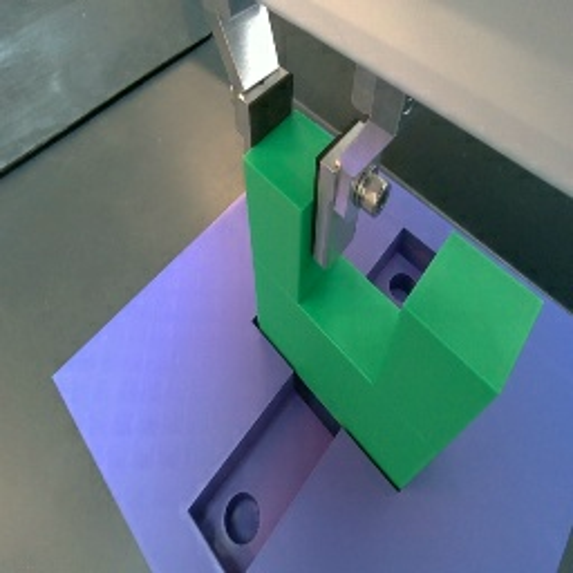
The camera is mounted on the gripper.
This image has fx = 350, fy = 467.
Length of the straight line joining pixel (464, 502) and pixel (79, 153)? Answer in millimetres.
About 398 mm.
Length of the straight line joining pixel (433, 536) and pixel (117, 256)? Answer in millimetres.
About 275 mm.
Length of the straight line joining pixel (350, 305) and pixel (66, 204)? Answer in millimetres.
About 297 mm.
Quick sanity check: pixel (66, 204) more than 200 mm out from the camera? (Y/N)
Y
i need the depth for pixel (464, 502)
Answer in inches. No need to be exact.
It's 6 in away.
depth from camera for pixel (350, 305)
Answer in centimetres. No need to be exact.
Approximately 16 cm.
